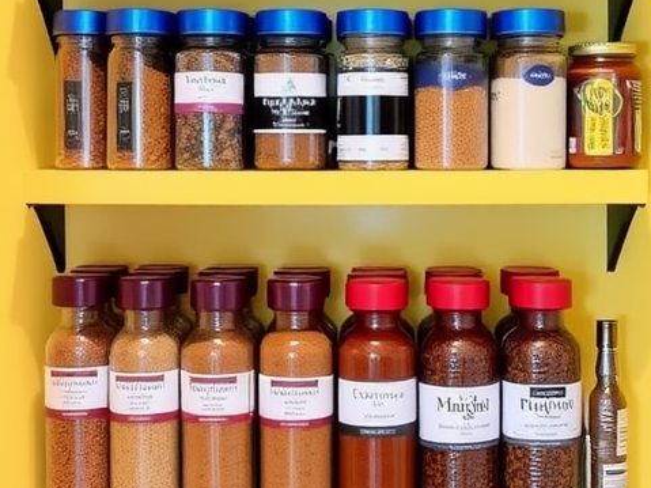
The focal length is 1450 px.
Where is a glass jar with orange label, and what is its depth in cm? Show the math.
Pixel: (604, 108)
Opposite edges: (604, 45), (604, 169)
Apparent size = 169 − 45 = 124 px
Real size ≈ 8.0 cm
Distance from the camera = focal length × real size ÷ apparent size = 1450 × 8.0 ÷ 124 = 93.5 cm
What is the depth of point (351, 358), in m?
0.947
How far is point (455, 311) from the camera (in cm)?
94.9
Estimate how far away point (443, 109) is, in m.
0.942
